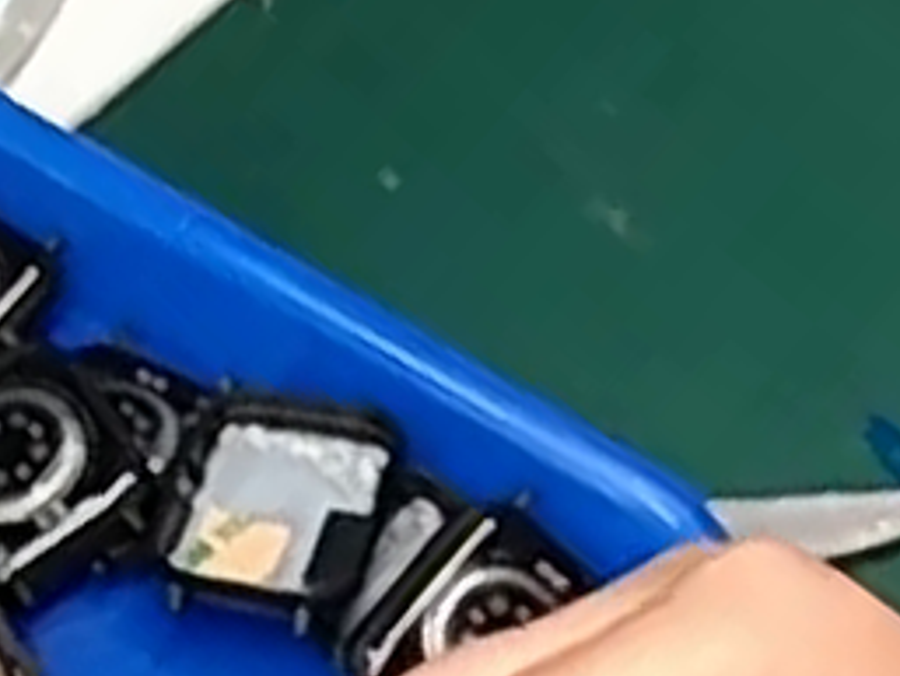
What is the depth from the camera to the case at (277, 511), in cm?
37.9
